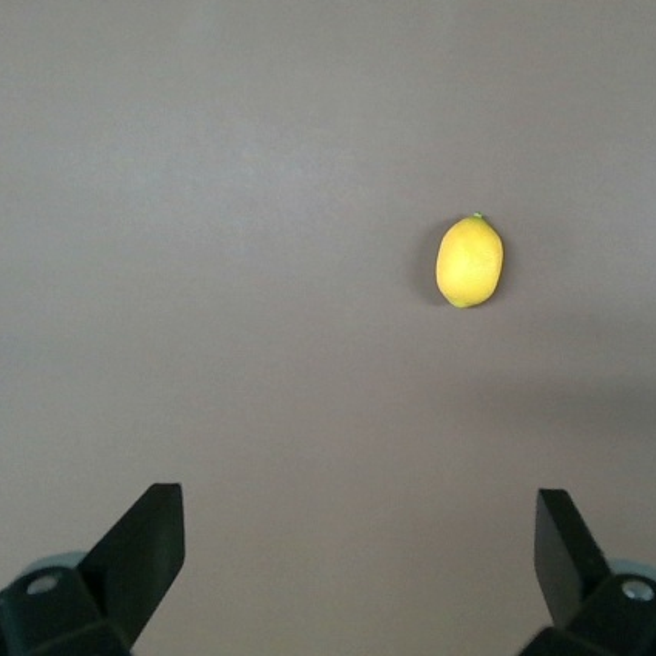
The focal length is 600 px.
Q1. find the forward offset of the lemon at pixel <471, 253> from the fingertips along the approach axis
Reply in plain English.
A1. The forward offset of the lemon at pixel <471, 253> from the gripper's fingertips along the approach axis is 15.8 inches.

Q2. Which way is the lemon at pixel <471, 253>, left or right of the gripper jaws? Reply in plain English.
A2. From the hand's current position, the lemon at pixel <471, 253> is to the right.

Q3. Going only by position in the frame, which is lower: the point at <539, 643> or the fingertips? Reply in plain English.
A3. In the frame, the point at <539, 643> appears lower than the fingertips.

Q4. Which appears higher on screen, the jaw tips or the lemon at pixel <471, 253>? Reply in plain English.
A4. The lemon at pixel <471, 253> is higher in the photo.

